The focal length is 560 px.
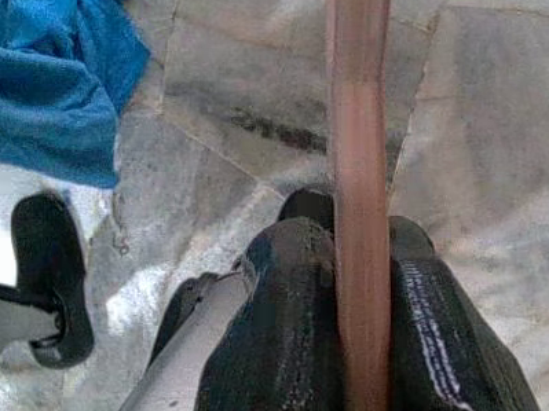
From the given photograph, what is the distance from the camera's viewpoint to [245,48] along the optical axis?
24.25 inches

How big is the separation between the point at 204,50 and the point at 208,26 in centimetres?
2.5

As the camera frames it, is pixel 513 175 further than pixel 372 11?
Yes

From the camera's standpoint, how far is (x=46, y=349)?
62.2cm

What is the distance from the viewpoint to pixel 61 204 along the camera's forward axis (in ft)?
2.143

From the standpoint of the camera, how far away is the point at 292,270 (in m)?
0.071

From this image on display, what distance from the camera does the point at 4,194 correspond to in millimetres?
669

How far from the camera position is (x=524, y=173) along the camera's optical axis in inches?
23.39

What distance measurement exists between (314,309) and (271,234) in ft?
0.063

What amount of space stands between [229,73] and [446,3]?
245mm

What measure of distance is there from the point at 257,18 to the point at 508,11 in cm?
26.7

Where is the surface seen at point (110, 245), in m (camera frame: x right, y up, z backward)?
(-0.187, -0.046, -0.656)

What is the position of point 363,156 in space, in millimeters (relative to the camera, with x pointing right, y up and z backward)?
(11, 6, -67)

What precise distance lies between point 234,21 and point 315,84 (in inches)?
4.35

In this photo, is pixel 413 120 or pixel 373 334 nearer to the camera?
pixel 373 334

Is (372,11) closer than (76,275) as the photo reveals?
Yes

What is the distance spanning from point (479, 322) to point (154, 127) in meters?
0.602

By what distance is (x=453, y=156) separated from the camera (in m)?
0.602

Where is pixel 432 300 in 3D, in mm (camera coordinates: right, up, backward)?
(19, -11, -64)

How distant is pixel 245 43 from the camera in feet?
2.019

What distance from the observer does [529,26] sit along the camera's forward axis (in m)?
0.581
